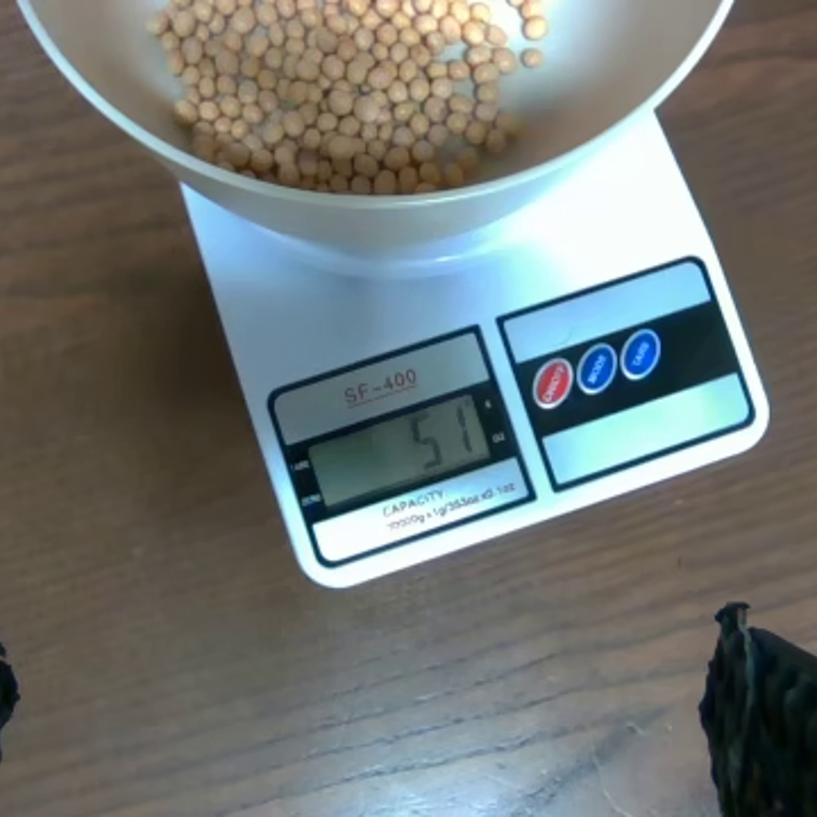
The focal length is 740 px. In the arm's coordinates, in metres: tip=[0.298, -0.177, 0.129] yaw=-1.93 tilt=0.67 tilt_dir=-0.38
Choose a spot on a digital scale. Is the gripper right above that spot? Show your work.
Digital scale: pixel (287, 296)
Where the gripper would land: (348, 611)
Gap right in the image ≈ -0.020 m
Gap up in the image ≈ 0.093 m
Image right, in the arm's axes = (cos(yaw), sin(yaw)) = (cos(-1.93), sin(-1.93)) = (-0.352, -0.936)
Image up, in the arm's axes = (-sin(yaw), cos(yaw)) = (0.936, -0.352)
Move = gap right * image right + gap up * image up = -0.020 * (-0.352, -0.936) + 0.093 * (0.936, -0.352) = (0.094, -0.014) m
Goal = tip + move = (0.298, -0.177) + (0.094, -0.014) = (0.392, -0.191) m
Distance to move = sqrt(0.094^2 + (-0.014)^2) = 0.095 m
Lined up (within 0.02 m)? 0.095 >= 0.02, so no
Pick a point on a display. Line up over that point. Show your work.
Display: pixel (402, 443)
Where the gripper would land: (348, 611)
Gap right in the image ≈ 0.016 m
Gap up in the image ≈ 0.049 m
Image right, in the arm's axes = (cos(yaw), sin(yaw)) = (cos(-1.93), sin(-1.93)) = (-0.352, -0.936)
Image up, in the arm's axes = (-sin(yaw), cos(yaw)) = (0.936, -0.352)
Move = gap right * image right + gap up * image up = 0.016 * (-0.352, -0.936) + 0.049 * (0.936, -0.352) = (0.040, -0.032) m
Goal = tip + move = (0.298, -0.177) + (0.040, -0.032) = (0.338, -0.209) m
Distance to move = sqrt(0.040^2 + (-0.032)^2) = 0.051 m
Lined up before the move (within 0.02 m)? 0.051 >= 0.02, so no
